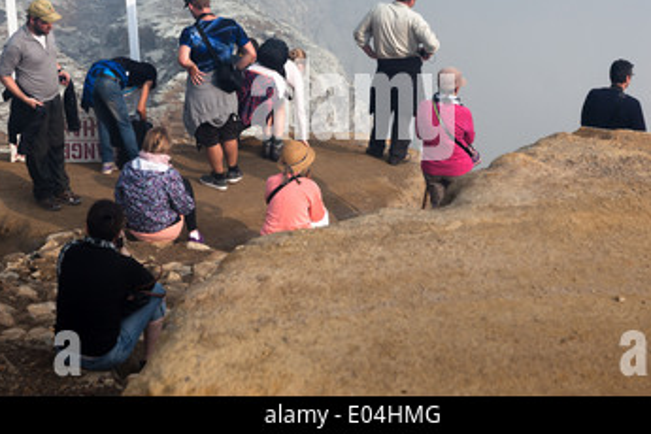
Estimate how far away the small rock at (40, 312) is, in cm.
475.4
